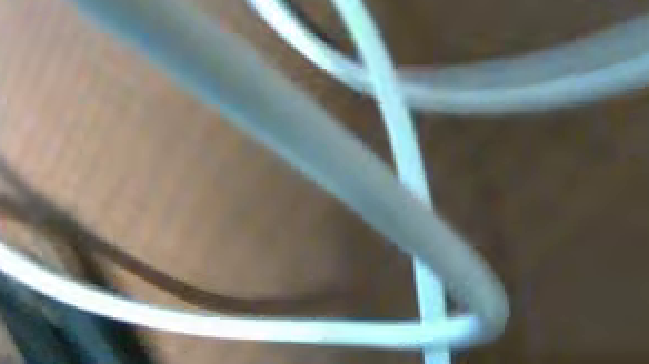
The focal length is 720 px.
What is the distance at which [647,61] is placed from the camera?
7.5cm

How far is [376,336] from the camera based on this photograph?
0.102m

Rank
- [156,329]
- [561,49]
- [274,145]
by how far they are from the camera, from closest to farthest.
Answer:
[561,49]
[274,145]
[156,329]

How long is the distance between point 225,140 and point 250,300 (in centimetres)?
2.5

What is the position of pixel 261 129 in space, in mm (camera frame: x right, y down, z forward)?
(-8, -7, 105)

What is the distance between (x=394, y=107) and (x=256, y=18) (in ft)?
0.083

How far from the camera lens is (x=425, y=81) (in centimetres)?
9.1

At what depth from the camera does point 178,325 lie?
0.407 ft

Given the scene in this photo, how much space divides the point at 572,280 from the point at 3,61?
0.107m

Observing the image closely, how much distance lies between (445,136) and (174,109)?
0.047 meters

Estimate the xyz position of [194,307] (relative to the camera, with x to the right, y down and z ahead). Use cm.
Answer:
(-2.1, 2.1, 12.2)

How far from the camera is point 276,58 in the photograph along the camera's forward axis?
10.4 centimetres

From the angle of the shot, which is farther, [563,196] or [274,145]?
[274,145]

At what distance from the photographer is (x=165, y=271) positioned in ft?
0.407

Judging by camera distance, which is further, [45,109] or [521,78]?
[45,109]

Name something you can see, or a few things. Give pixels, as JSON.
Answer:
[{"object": "white cable", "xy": [430, 320]}]

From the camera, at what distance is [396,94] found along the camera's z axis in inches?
3.68

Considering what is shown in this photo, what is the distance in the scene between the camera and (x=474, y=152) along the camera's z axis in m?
0.089
